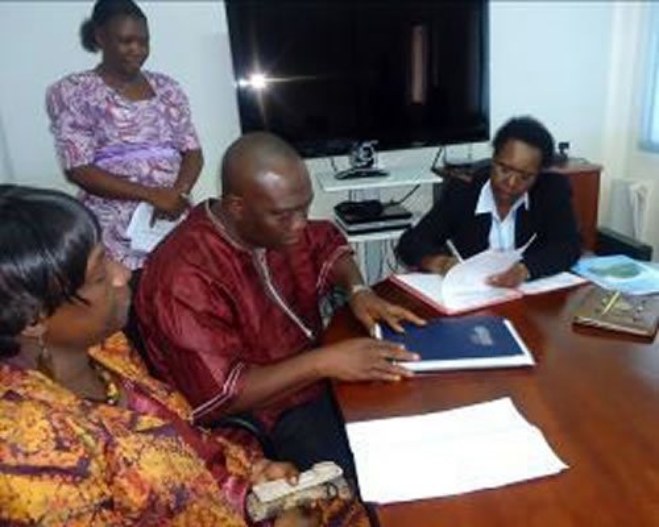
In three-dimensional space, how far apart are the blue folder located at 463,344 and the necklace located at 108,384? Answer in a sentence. The Euclidean distance from the blue folder located at 463,344 to the necklace located at 108,384 measures 0.67 m.
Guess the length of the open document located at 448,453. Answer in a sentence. A ruler laid along the open document located at 448,453 would read about 0.31 m.
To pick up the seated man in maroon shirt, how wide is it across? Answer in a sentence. The seated man in maroon shirt is approximately 0.44 m in width.
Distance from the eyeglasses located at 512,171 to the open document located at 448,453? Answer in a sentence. Measured in 3D, the distance from the open document located at 448,453 to the eyeglasses located at 512,171 is 1.09 m.
